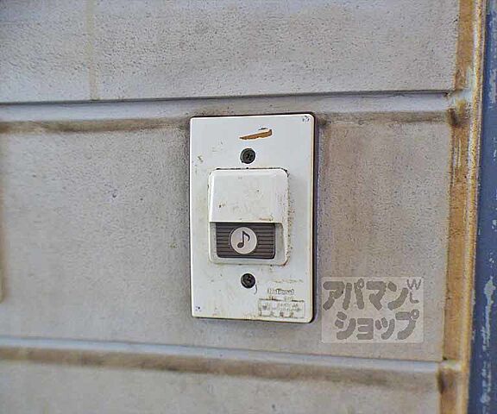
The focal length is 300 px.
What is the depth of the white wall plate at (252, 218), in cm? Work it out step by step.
Edges: (252, 116), (252, 320)
Real span ≈ 11.7 cm
Apparent span = 320 − 116 = 204 px
Depth = focal length × real span / apparent span = 300 × 11.7 / 204 = 17.2 cm
